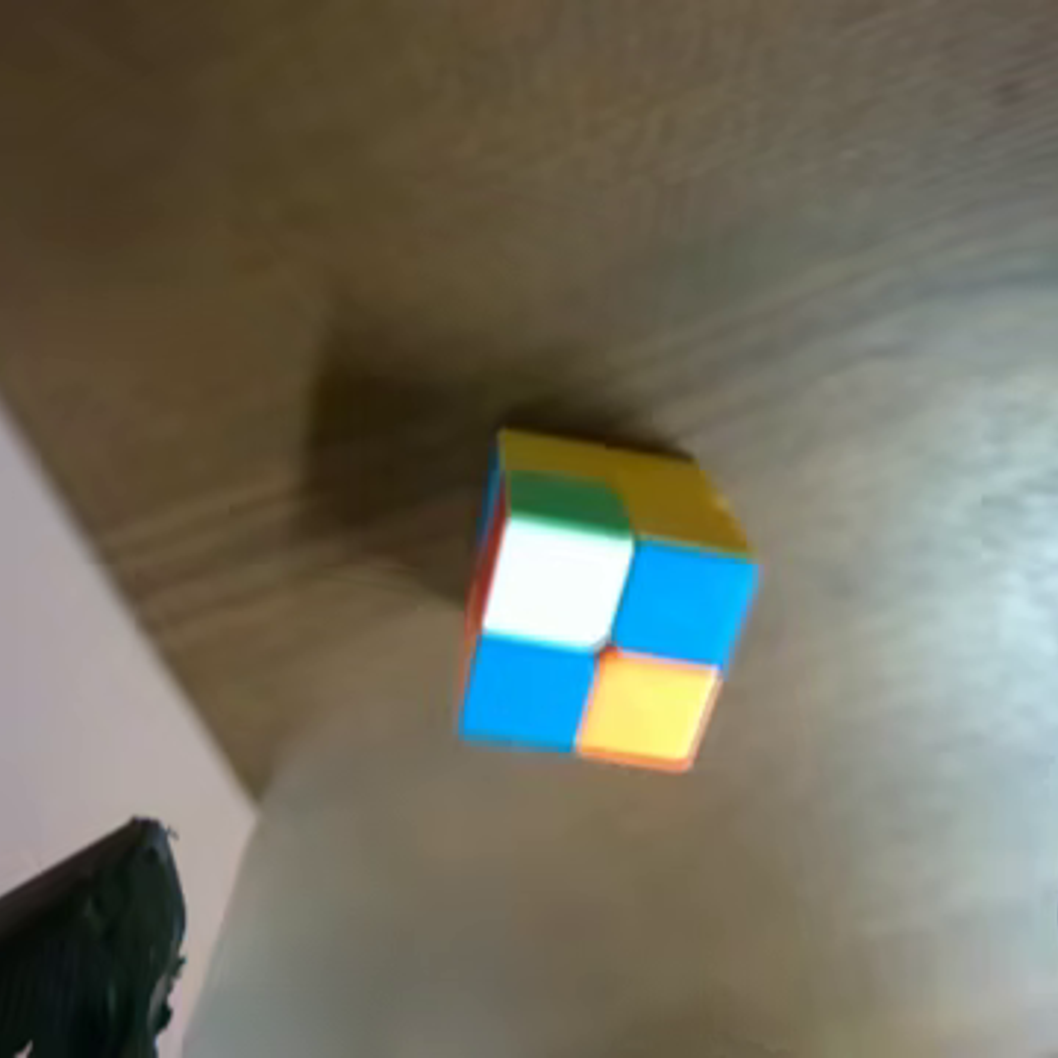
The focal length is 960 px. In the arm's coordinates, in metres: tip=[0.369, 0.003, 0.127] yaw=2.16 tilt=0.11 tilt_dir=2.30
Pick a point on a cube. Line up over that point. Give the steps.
Cube: at (615, 571)
Going straight down, the gripper lands at: (547, 516)
Error right in the picture ≈ 0.013 m
Error up in the picture ≈ -0.010 m
Picture right, in the arm's axes = (cos(yaw), sin(yaw)) = (cos(2.16), sin(2.16)) = (-0.556, 0.831)
Picture up, in the arm's axes = (-sin(yaw), cos(yaw)) = (-0.831, -0.556)
Move = error right * picture right + error up * picture up = 0.013 * (-0.556, 0.831) + (-0.010) * (-0.831, -0.556) = (0.001, 0.016) m
New position = tip + move = (0.369, 0.003) + (0.001, 0.016) = (0.370, 0.019) m
Length of the move = sqrt(0.001^2 + 0.016^2) = 0.016 m
Lined up to begin with (within 0.02 m)? 0.016 < 0.02, so yes
